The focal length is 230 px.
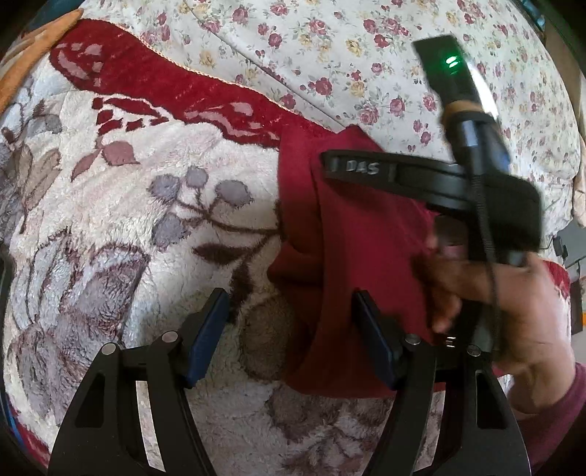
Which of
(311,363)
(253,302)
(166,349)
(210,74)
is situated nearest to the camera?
(166,349)

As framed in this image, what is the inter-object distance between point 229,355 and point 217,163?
0.447ft

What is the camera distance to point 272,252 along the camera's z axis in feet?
0.463

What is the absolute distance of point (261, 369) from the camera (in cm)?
10.4

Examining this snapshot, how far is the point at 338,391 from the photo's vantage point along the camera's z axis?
95 millimetres

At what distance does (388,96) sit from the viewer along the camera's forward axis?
0.825 feet

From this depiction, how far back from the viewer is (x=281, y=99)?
10.66 inches

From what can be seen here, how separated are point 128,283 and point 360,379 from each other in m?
0.132

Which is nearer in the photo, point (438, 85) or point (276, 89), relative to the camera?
point (438, 85)

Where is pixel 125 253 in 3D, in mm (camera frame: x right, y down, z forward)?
(-92, 7, 102)

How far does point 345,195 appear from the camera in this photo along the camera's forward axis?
5.72 inches

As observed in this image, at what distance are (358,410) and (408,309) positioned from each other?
0.239 ft

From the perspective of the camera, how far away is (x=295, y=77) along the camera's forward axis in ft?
0.809

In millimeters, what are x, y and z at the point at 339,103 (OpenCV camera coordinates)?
(68, -190, 266)

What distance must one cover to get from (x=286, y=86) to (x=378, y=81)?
0.427ft

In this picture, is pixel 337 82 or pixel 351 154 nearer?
pixel 351 154

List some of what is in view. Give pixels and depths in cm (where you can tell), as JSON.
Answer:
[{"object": "dark red cloth", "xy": [352, 264], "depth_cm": 12.2}, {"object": "fluffy blanket", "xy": [128, 227], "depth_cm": 10.8}, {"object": "flowery sheet", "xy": [330, 44]}]

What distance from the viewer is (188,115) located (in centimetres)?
19.6
